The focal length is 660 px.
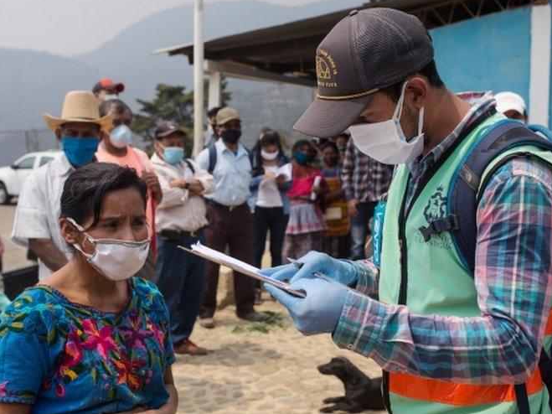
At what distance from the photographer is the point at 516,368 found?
52.7 inches

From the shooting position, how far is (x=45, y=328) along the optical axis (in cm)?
194

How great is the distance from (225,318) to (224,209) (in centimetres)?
133

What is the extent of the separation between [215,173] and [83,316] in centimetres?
451

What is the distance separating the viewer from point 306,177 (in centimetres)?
780

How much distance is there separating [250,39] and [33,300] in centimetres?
957

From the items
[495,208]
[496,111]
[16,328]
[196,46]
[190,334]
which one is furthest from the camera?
[196,46]

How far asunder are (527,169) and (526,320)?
305 mm

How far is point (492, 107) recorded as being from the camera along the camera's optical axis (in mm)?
1588

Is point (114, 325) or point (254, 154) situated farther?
point (254, 154)

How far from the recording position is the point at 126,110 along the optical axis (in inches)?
198

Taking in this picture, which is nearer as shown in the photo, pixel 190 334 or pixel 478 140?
pixel 478 140

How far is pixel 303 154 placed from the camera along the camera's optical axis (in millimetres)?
7758

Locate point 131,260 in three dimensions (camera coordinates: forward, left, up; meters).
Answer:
(2.16, 0.47, -0.17)

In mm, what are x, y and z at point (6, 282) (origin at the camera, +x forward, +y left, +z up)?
(5352, 2154, -598)

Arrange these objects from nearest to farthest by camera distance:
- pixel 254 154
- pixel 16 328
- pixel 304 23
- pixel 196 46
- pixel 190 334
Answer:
1. pixel 16 328
2. pixel 190 334
3. pixel 254 154
4. pixel 304 23
5. pixel 196 46

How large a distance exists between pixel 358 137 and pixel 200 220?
414 cm

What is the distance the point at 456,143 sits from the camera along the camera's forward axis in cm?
154

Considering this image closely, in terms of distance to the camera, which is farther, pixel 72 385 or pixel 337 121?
pixel 72 385

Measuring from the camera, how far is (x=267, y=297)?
813 centimetres

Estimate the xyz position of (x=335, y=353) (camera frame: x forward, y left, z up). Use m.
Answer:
(5.99, -0.54, -1.31)

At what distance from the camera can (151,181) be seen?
469cm

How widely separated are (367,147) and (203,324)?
544cm
